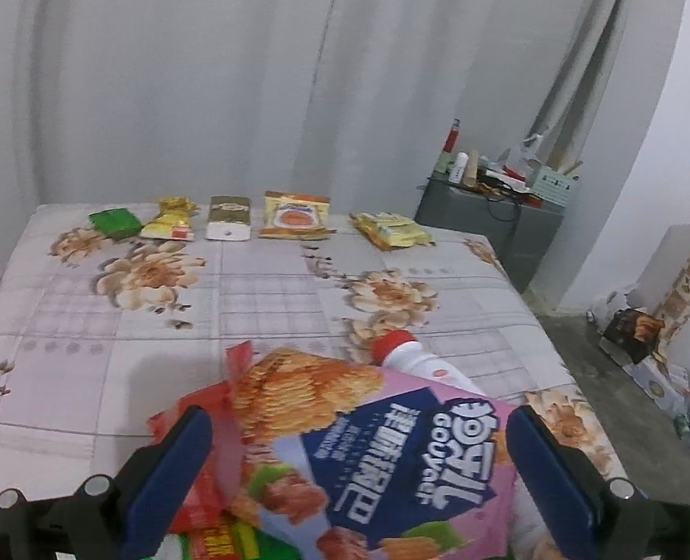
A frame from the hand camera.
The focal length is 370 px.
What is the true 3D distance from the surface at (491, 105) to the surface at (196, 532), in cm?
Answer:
140.1 cm.
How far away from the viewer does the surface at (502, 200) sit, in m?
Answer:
1.077 m.
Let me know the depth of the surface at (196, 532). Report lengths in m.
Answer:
0.158 m.
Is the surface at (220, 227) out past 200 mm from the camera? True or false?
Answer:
True.
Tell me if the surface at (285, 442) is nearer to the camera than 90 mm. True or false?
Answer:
False.
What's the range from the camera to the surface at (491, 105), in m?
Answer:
1.150 m.
